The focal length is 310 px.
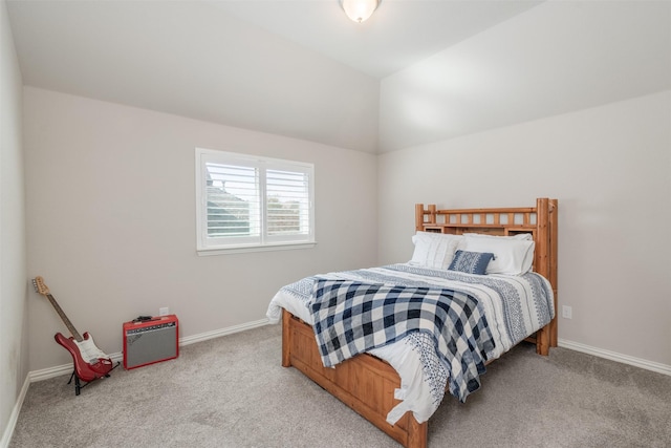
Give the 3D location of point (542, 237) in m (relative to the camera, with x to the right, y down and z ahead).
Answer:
(1.90, 0.12, 2.83)

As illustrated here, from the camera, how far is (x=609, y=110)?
2.68 metres

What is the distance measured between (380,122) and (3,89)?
3481 millimetres

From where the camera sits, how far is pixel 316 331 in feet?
6.79

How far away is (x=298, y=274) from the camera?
3.90 m

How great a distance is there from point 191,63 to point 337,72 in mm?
1381

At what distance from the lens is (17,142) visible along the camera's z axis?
81.0 inches

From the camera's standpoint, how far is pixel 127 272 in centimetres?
275

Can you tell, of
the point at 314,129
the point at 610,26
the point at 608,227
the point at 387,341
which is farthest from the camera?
the point at 314,129

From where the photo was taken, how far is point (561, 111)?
9.54ft

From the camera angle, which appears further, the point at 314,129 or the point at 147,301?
the point at 314,129

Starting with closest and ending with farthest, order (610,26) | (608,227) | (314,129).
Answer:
(610,26), (608,227), (314,129)

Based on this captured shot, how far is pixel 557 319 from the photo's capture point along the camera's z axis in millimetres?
2986

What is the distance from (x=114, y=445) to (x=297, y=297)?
1305 millimetres

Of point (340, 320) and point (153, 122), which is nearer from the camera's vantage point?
point (340, 320)

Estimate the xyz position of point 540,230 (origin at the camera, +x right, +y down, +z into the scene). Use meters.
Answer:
(1.88, 0.06, 2.83)

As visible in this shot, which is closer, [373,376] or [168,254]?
[373,376]

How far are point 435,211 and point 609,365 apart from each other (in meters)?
2.12

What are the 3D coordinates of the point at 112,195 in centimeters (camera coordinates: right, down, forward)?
(-193, -24, 267)

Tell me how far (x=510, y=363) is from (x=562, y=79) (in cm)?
245

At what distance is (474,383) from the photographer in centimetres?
170

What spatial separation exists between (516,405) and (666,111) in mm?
2533

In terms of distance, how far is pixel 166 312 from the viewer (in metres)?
2.95
